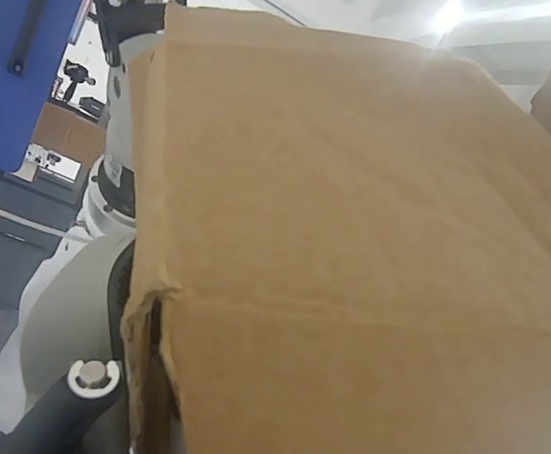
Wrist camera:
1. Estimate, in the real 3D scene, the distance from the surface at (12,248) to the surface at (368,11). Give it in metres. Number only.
5.20
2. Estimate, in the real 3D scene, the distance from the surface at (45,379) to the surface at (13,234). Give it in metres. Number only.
4.67
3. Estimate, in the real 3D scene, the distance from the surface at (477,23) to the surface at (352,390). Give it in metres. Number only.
5.93
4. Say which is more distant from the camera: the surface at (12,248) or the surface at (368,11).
surface at (368,11)
